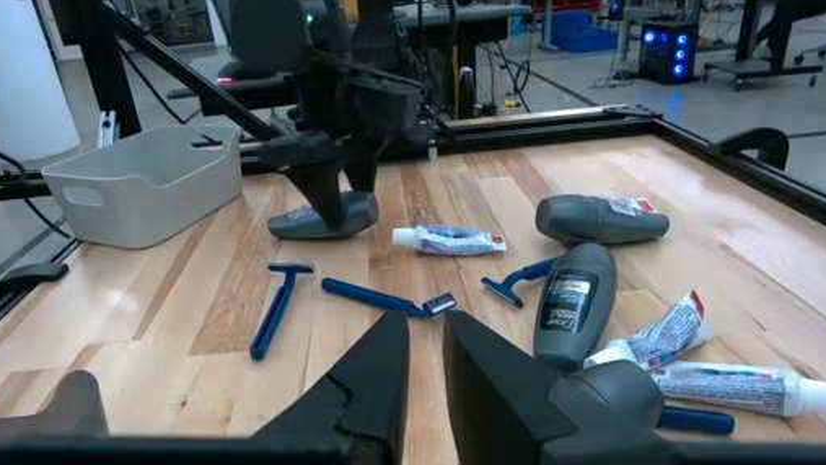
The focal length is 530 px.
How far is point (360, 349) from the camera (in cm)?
8.5
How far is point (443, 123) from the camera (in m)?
0.776
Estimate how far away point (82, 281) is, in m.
0.505
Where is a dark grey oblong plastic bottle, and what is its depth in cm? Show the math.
Position in the image: (579, 219)
Edges: (536, 219), (668, 219)
Span in the image = 668 − 536 = 132 px
Real span ≈ 11.7 cm
Distance from the camera = focal length × real span ÷ span in the image = 530 × 11.7 ÷ 132 = 47.0 cm
